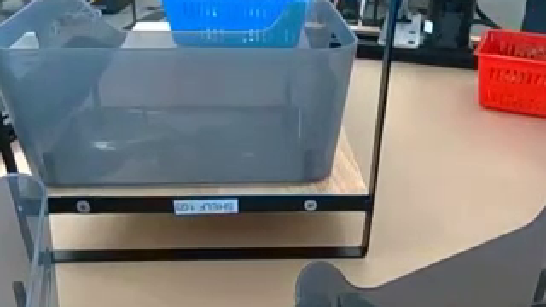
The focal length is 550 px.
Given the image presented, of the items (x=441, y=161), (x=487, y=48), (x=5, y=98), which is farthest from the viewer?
(x=487, y=48)

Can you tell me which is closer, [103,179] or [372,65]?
[103,179]

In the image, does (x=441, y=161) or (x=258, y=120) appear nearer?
(x=258, y=120)

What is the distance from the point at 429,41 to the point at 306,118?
46.0cm

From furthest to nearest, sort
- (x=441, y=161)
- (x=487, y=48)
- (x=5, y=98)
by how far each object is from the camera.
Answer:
(x=487, y=48) → (x=441, y=161) → (x=5, y=98)

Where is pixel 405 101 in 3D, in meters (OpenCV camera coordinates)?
(0.136, -0.052, 0.574)

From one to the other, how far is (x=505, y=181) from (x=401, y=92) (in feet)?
0.650

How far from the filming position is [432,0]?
2.268ft

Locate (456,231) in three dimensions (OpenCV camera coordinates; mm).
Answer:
(123, 52, 364)

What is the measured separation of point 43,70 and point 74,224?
0.398 feet

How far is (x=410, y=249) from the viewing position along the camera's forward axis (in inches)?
13.57

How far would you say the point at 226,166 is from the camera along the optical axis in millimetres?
314

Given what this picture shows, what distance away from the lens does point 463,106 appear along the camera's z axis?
56.8 centimetres

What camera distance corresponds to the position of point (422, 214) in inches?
15.08

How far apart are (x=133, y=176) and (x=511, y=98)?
1.299ft

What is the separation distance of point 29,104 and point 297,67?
140 mm

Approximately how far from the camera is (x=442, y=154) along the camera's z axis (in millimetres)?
468

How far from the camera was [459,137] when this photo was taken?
19.61 inches

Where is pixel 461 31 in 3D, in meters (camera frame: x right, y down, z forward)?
(0.230, -0.147, 0.687)

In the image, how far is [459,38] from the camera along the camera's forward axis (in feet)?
2.263

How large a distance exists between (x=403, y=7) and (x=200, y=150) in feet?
1.779

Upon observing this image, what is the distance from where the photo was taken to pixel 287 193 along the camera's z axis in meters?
0.315

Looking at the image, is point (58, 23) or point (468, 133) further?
point (468, 133)
